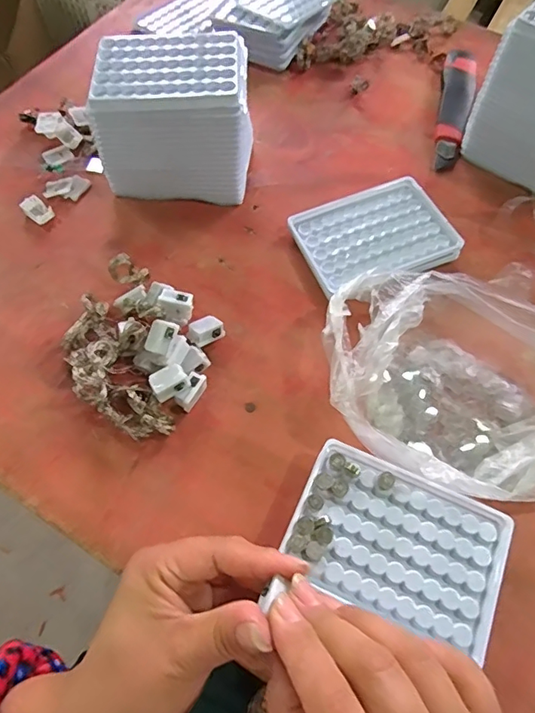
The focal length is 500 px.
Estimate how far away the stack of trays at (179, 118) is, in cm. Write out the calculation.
Endpoints: (169, 35), (169, 199)
Physical span ≈ 15.2 cm
Span in the image = 199 − 35 = 164 px
Distance = focal length × physical span / span in the image = 500 × 15.2 / 164 = 46.3 cm
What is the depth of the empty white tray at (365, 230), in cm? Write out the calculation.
Endpoints: (305, 261), (442, 214)
Physical span ≈ 13.2 cm
Span in the image = √((442 − 305)² + (261 − 214)²) = 145 px
Distance = focal length × physical span / span in the image = 500 × 13.2 / 145 = 45.5 cm
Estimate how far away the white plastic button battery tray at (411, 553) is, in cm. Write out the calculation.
Endpoints: (297, 505), (499, 592)
Physical span ≈ 14.0 cm
Span in the image = √((499 − 297)² + (592 − 505)²) = 220 px
Distance = focal length × physical span / span in the image = 500 × 14.0 / 220 = 31.8 cm
